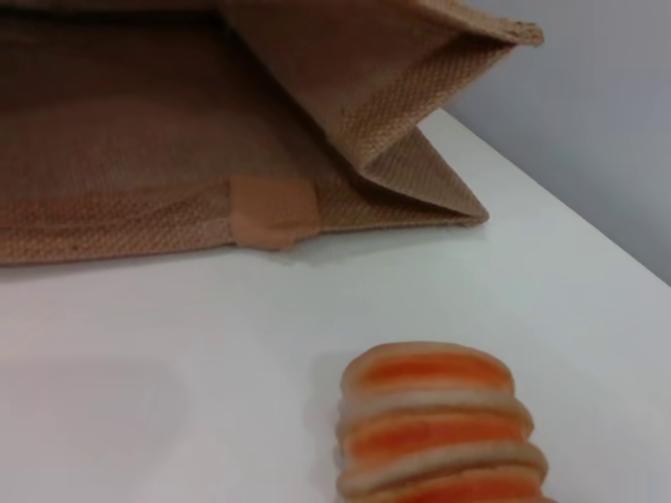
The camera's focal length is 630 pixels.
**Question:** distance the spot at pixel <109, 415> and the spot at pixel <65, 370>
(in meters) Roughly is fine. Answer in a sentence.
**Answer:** Measured point to point, the spot at pixel <109, 415> and the spot at pixel <65, 370> are 0.03 meters apart.

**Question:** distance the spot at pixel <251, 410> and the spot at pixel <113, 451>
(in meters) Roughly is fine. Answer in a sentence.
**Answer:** Measured point to point, the spot at pixel <251, 410> and the spot at pixel <113, 451> are 0.05 meters apart.

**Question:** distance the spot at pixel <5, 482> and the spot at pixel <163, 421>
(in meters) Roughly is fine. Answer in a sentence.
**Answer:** Measured point to point, the spot at pixel <5, 482> and the spot at pixel <163, 421> are 0.05 meters apart.

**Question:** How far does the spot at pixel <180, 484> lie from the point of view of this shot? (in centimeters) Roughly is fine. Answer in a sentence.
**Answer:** From the viewpoint of this photo, the spot at pixel <180, 484> is 23 centimeters away.

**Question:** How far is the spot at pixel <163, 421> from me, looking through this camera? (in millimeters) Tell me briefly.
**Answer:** The depth of the spot at pixel <163, 421> is 241 millimeters.

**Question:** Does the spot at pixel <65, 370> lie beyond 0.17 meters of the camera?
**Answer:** yes

